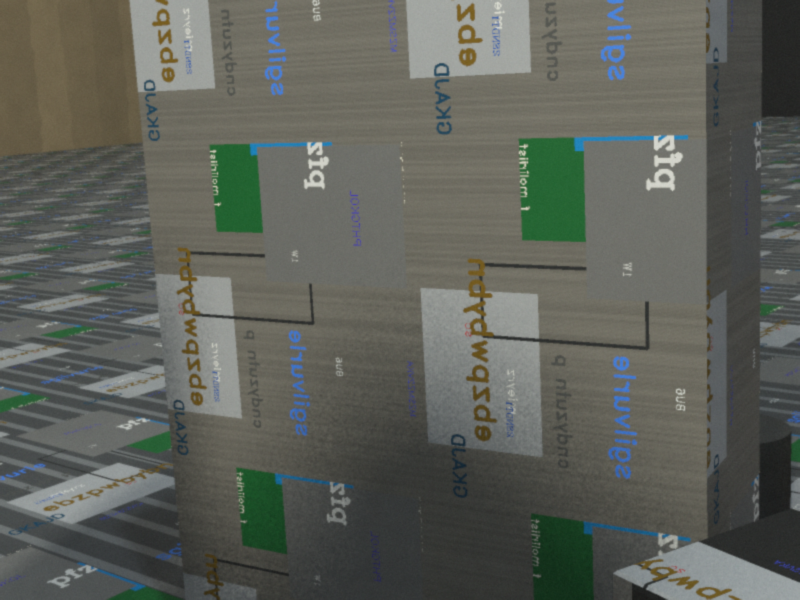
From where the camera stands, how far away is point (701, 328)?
30.8 centimetres

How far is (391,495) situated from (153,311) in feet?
2.389

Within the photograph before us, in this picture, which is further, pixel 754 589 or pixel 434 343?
pixel 434 343

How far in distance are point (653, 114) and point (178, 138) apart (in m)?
0.161

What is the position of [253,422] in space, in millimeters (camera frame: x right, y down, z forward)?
(-49, 41, 392)

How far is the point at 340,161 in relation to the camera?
35.5 cm

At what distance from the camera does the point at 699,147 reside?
0.299 meters

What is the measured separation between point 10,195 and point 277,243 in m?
2.120

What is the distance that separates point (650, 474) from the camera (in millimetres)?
323

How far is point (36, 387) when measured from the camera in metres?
0.810

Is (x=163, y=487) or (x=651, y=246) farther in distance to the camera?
(x=163, y=487)

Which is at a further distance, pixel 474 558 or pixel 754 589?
pixel 474 558

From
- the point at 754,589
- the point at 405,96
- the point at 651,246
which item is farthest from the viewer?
the point at 405,96

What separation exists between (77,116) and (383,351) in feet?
12.853

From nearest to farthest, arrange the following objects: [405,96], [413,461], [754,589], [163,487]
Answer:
[754,589]
[405,96]
[413,461]
[163,487]

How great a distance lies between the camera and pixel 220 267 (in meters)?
0.386

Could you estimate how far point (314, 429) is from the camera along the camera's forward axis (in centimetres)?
37.9

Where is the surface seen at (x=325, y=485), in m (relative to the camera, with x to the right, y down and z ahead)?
(-0.024, 0.060, 0.382)

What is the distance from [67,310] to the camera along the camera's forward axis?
108.8 cm

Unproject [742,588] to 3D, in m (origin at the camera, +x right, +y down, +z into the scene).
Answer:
(0.079, 0.067, 0.271)

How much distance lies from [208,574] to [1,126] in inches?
145.51

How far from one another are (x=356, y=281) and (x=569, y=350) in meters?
0.072

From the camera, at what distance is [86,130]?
13.428 ft
